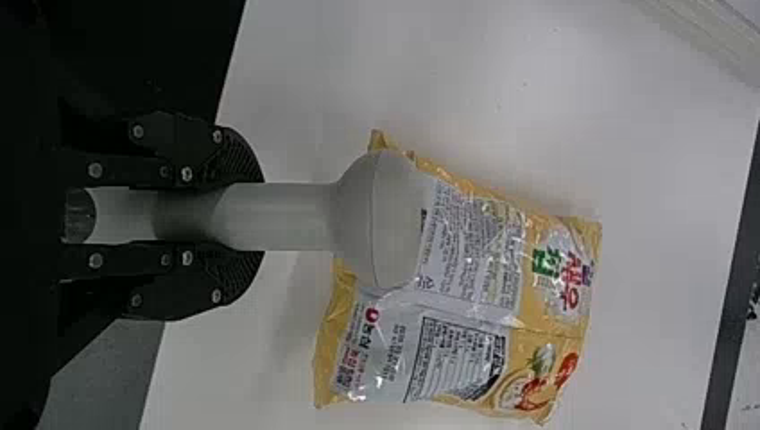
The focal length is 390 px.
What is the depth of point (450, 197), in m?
0.270
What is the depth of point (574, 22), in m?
0.367
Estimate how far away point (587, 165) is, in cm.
38.2
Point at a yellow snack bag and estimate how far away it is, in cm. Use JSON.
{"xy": [463, 339], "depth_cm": 26.3}
